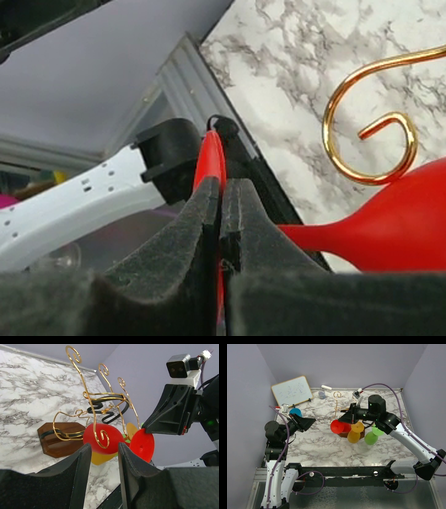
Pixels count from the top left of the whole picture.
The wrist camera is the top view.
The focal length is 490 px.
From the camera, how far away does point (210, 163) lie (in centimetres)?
16.5

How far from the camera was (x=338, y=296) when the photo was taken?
0.112 ft

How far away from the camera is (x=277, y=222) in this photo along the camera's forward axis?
0.570 m

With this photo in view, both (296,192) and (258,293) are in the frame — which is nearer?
(258,293)

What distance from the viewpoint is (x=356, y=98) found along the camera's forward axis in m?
0.524

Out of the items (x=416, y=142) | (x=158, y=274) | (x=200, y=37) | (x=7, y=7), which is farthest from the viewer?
(x=200, y=37)

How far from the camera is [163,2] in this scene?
72.0 cm

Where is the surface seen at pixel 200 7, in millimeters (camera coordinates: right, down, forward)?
(-37, -254, 753)

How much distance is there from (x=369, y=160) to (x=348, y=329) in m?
0.490

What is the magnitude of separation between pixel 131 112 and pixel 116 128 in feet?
0.151

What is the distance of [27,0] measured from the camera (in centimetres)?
23.6

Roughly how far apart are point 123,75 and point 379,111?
45.5 cm

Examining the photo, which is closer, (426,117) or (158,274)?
(158,274)

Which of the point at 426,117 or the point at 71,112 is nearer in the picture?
the point at 426,117

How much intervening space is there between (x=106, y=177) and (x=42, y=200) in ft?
0.238

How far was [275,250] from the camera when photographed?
0.295ft

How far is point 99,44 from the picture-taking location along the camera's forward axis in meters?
0.738

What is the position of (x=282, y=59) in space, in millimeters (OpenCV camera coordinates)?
(78, -140, 616)

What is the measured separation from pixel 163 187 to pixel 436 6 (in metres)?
0.343

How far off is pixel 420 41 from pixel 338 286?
1.655 ft

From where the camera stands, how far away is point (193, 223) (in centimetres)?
10.5

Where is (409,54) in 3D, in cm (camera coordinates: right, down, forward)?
(18.6, -11.2, 46.5)

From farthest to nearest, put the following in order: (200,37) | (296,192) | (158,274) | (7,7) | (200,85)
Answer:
(200,37), (200,85), (296,192), (7,7), (158,274)
